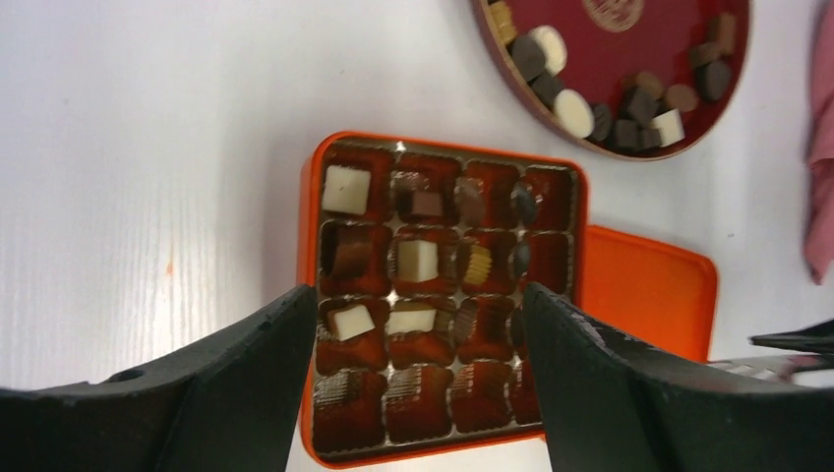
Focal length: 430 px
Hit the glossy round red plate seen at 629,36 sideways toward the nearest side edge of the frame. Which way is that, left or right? right
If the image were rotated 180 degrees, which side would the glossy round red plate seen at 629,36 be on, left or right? left
